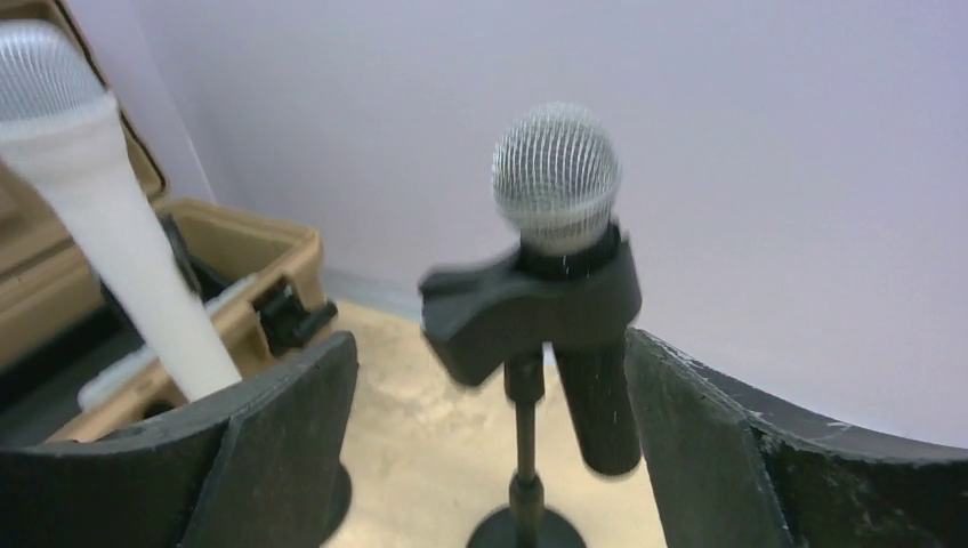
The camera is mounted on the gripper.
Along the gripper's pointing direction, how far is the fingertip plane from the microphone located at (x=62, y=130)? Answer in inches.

3.7

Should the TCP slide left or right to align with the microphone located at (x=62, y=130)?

left

